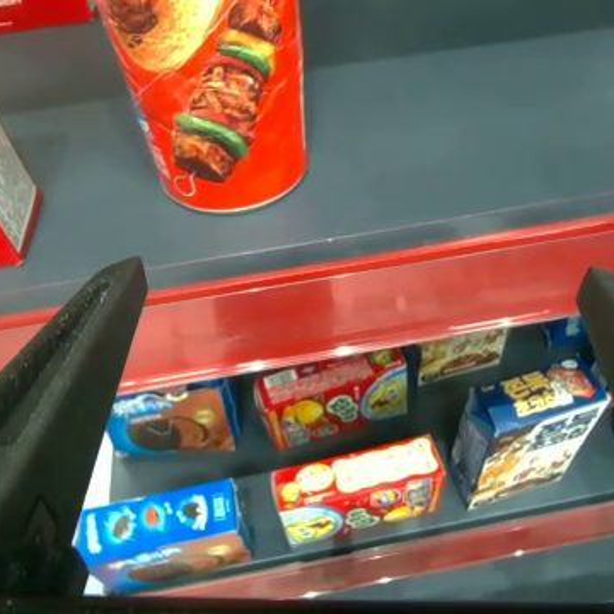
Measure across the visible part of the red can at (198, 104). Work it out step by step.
Actual size ~ 6.2 cm
Edges: (137, 107), (303, 101)
Size in the image = sqrt((303 - 137)**2 + (107 - 101)**2) = 166 px
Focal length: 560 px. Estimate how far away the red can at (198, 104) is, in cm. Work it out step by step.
Distance = focal length * actual size / size in the image = 560 * 6.2 / 166 = 20.9 cm
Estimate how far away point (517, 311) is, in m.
0.224
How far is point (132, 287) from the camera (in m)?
0.117
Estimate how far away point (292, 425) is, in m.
0.566
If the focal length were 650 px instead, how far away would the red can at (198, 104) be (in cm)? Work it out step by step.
Distance = focal length * actual size / size in the image = 650 * 6.2 / 166 = 24.3 cm
